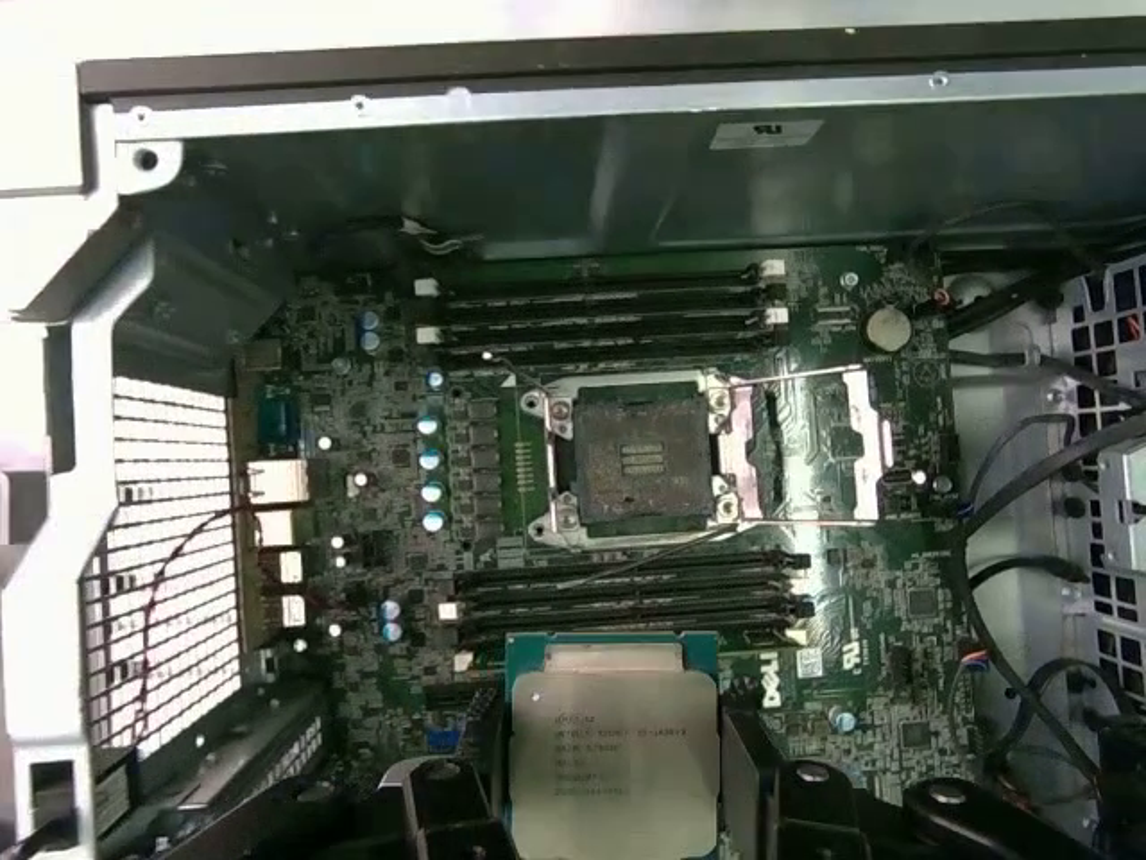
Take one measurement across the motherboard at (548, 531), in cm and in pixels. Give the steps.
Physical size ≈ 28.3 cm
Endpoints: (314, 538), (950, 521)
Size in the image = √((950 - 314)² + (538 - 521)²) = 636 px
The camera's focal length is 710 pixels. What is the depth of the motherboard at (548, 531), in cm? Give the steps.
Distance = focal length · physical size / size in the image = 710 · 28.3 / 636 = 31.6 cm
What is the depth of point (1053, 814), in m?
0.30
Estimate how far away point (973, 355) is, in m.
0.33
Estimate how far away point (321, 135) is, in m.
0.17
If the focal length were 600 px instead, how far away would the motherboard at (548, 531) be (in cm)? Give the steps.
Distance = focal length · physical size / size in the image = 600 · 28.3 / 636 = 26.7 cm
